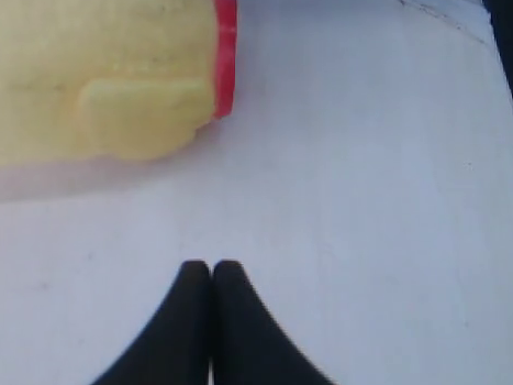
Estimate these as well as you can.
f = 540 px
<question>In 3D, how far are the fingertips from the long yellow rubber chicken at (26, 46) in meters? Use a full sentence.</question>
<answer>From the end effector fingertips to the long yellow rubber chicken at (26, 46) it is 0.104 m.</answer>
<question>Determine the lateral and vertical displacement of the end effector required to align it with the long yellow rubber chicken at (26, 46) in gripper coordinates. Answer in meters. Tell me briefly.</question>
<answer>You'd move 0.059 m left and 0.043 m up.</answer>
